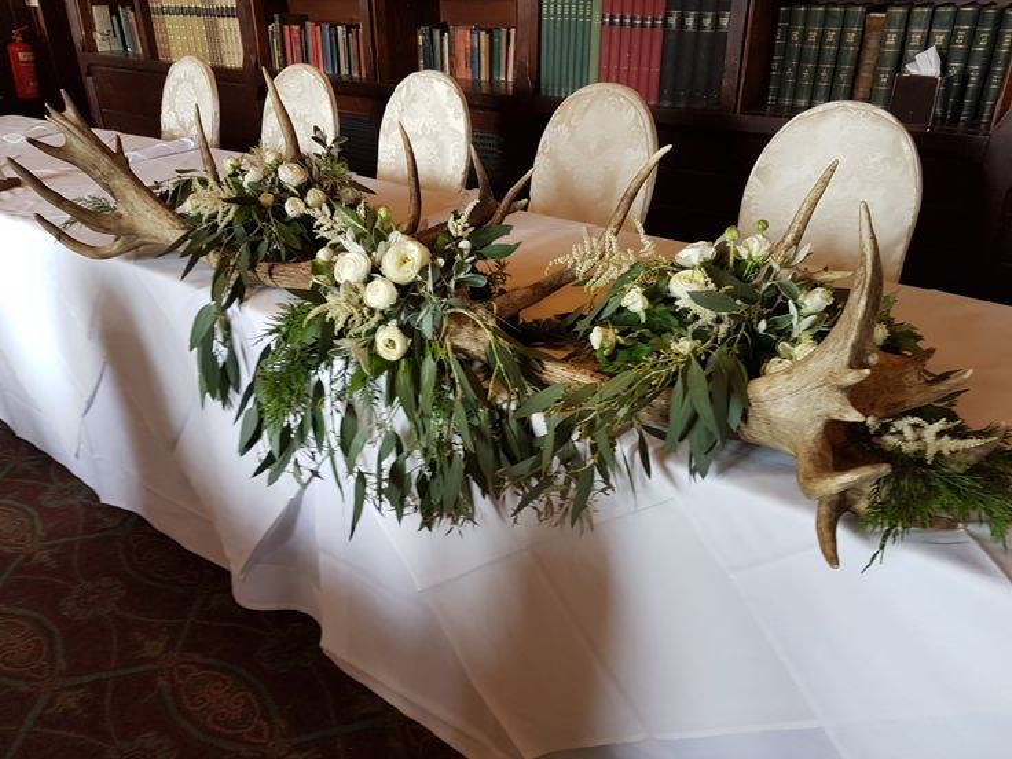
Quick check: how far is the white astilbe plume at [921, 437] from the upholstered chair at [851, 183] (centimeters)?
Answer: The distance is about 99.1cm.
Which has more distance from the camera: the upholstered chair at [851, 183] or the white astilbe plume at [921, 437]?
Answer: My answer is the upholstered chair.
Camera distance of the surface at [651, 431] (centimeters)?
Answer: 159.8cm, roughly.
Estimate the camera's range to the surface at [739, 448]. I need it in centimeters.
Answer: Estimated at 160.8cm.
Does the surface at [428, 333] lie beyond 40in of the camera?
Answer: Yes.
